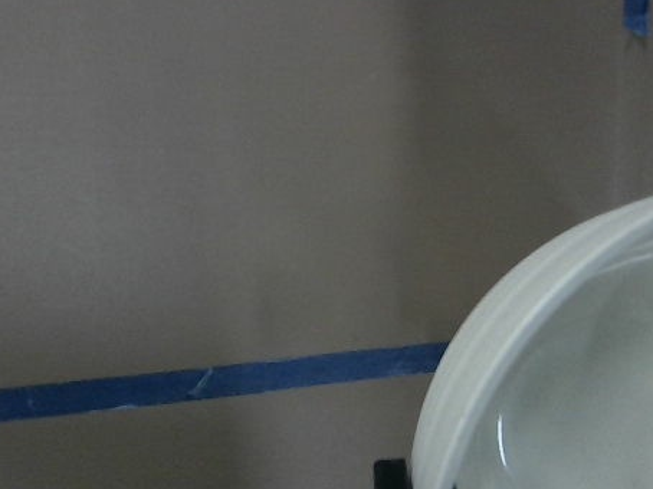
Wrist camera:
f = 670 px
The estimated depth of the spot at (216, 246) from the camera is 197 mm.
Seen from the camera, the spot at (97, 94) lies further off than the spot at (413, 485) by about 43 mm.
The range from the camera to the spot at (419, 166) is 201 mm.
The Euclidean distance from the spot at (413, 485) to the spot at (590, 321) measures 85 mm.
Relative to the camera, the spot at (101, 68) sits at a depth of 185 mm.
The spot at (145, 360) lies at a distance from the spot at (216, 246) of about 40 mm.
